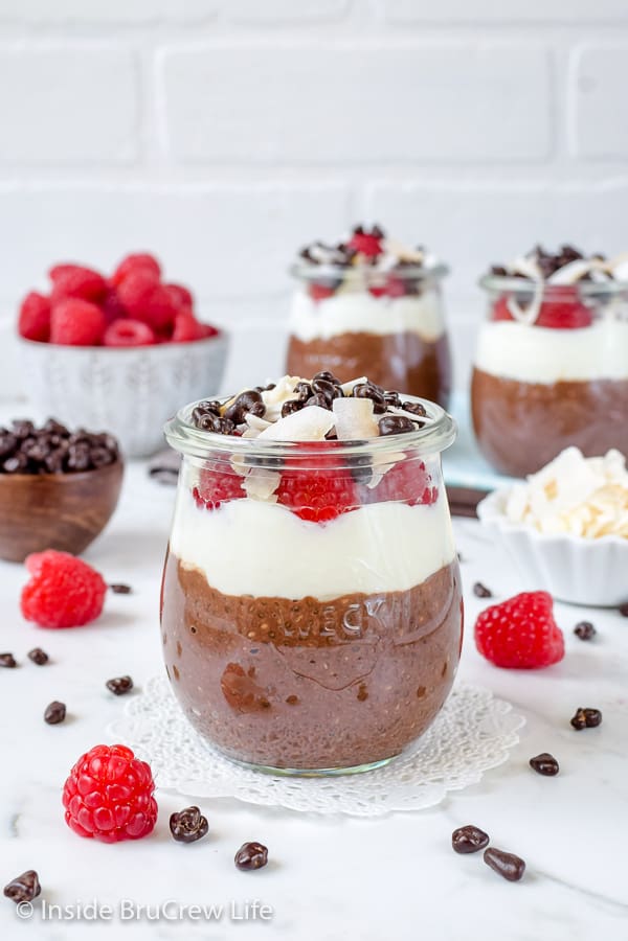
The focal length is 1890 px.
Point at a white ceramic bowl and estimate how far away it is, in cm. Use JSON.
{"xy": [121, 385], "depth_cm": 76.1}
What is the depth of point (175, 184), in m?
0.91
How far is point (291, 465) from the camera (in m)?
0.44
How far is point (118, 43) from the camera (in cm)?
88.4
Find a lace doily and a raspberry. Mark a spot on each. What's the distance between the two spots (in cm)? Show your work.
Lace doily: at (353, 796), depth ≈ 45.6 cm
Raspberry: at (110, 796), depth ≈ 43.6 cm
Difference in the image plane ≈ 5.6 cm
Depth difference = 45.6 - 43.6 = 2.0 cm
Distance = sqrt(difference in the image plane^2 + depth difference^2) = sqrt(5.6^2 + 2.0^2) = 5.9 cm
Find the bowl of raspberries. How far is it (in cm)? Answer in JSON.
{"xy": [118, 349], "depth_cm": 75.4}
